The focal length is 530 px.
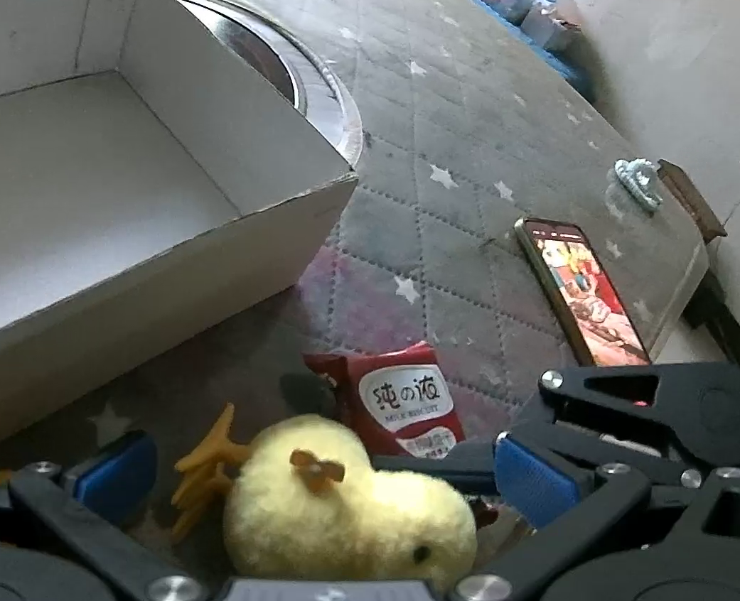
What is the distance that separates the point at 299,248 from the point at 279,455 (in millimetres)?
86

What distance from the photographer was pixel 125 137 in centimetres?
23.7

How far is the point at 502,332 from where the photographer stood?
0.950ft

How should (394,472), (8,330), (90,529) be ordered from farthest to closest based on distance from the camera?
(394,472) → (8,330) → (90,529)

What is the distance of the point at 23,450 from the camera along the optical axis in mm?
143

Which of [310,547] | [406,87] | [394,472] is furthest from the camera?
[406,87]

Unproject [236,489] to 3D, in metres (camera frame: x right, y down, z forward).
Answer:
(-0.039, 0.055, 0.145)

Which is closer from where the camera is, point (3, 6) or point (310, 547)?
point (310, 547)

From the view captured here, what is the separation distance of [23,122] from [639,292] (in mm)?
452

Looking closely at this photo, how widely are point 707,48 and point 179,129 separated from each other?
2.269 metres

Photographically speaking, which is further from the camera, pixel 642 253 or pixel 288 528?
pixel 642 253

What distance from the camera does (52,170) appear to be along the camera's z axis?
20.6 centimetres

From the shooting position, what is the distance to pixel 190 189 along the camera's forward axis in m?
0.237

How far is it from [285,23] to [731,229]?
219.4 centimetres

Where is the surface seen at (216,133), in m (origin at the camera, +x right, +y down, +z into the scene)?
(-0.070, -0.078, 0.231)

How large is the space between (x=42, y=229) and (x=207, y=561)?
0.481 ft

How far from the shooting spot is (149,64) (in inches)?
9.64

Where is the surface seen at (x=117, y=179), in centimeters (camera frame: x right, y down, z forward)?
(-11.6, -5.7, 22.1)

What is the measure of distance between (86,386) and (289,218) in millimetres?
91

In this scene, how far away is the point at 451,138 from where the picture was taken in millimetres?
393

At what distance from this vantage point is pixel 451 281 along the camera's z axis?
0.961 ft

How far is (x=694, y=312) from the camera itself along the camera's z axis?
1.936m

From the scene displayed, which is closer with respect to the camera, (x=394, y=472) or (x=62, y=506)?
(x=62, y=506)
